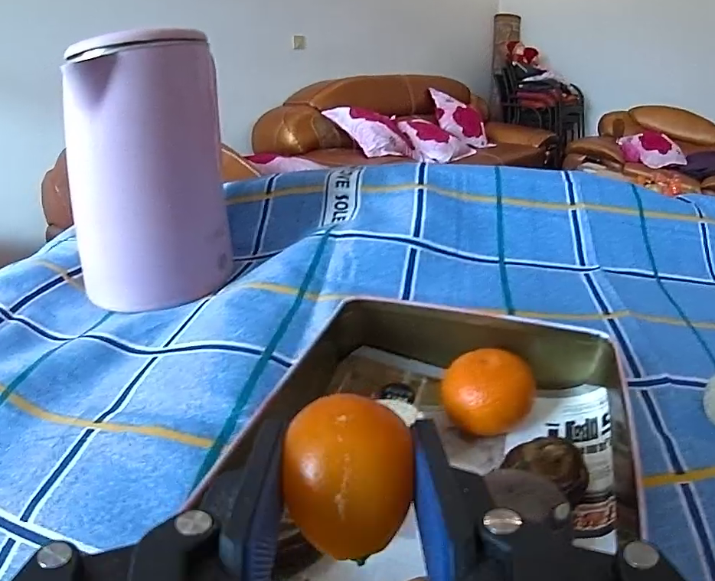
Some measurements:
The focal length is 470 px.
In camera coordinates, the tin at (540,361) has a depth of 240 mm.
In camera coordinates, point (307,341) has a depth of 301 mm.
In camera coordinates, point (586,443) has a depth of 202 mm.
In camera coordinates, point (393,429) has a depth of 107 mm.
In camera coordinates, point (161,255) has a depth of 337 mm.
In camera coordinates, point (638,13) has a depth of 3048 mm.
